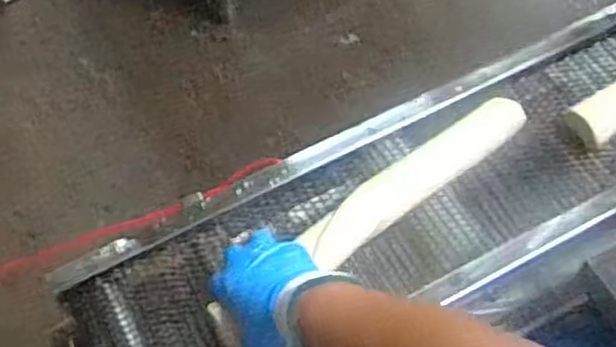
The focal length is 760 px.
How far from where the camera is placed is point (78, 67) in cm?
206.3

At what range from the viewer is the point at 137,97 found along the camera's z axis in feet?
6.390

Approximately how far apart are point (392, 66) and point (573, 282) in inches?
49.94

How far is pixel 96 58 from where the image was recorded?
2059 mm

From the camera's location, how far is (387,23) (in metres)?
1.971

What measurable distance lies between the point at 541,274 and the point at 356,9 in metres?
1.280

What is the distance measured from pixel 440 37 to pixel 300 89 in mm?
383

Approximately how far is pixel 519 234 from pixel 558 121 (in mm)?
126

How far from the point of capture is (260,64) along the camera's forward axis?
1.973 meters

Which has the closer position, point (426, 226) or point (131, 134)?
point (426, 226)

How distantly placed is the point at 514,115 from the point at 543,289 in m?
0.190

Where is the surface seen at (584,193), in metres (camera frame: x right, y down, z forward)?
(0.277, 0.021, 0.768)

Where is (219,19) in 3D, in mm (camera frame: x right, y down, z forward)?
(-226, -387, 1970)

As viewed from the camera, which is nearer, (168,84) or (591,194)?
(591,194)

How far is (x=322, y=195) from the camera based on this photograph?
79.0 centimetres

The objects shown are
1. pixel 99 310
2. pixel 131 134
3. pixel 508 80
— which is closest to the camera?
pixel 99 310

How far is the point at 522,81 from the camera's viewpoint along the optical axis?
856mm

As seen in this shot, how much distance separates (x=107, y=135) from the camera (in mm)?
1922

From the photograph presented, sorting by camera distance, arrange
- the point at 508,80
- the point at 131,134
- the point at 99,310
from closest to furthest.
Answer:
the point at 99,310, the point at 508,80, the point at 131,134

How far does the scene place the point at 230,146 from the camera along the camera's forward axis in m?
1.955

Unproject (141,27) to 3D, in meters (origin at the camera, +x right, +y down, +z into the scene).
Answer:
(-0.448, -0.389, 2.077)

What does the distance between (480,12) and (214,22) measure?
0.695m
